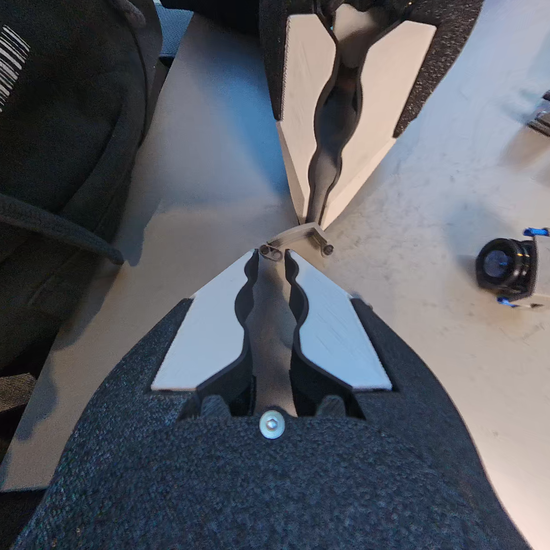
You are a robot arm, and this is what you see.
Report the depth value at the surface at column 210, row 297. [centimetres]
9.5 cm
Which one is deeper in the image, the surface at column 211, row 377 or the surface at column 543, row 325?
the surface at column 543, row 325
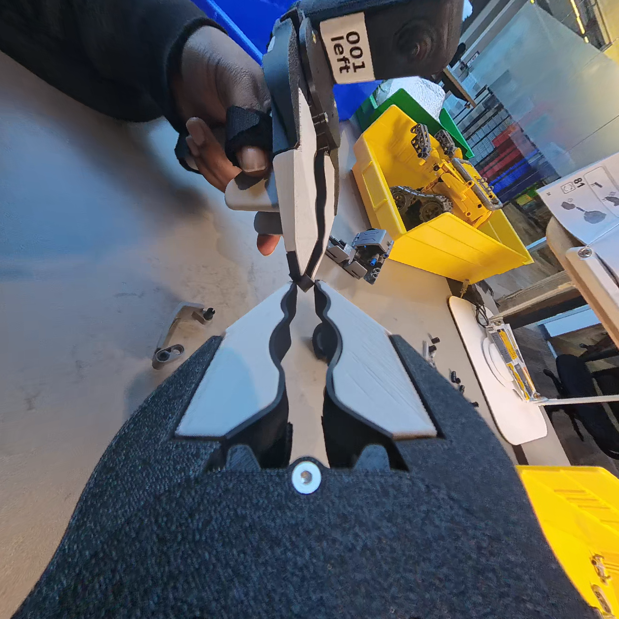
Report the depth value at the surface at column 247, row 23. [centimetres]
42.0 cm
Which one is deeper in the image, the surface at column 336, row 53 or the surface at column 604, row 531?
the surface at column 604, row 531
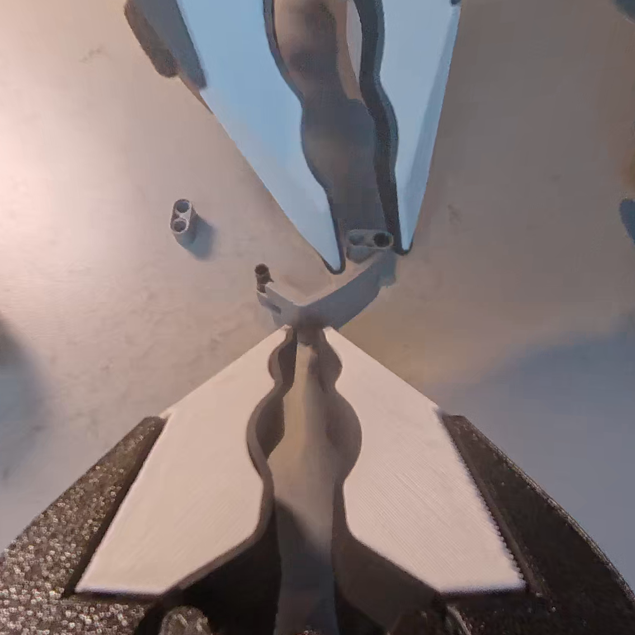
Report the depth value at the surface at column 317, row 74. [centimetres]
21.2 cm
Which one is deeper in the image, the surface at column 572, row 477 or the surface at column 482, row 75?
the surface at column 482, row 75
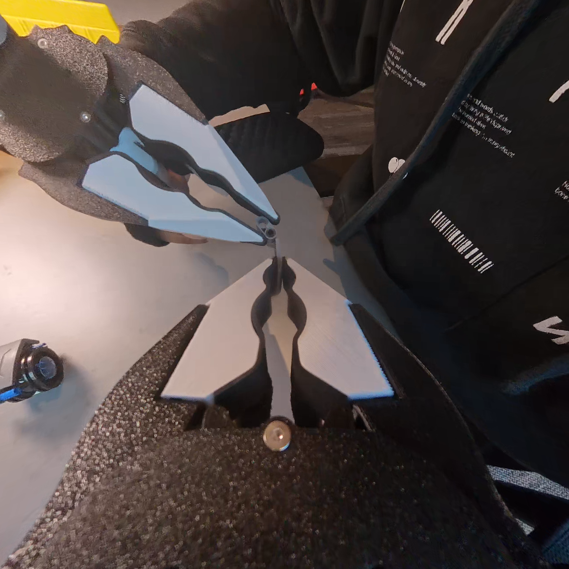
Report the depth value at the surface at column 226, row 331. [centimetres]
8.4 cm
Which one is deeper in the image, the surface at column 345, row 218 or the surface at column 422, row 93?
the surface at column 345, row 218
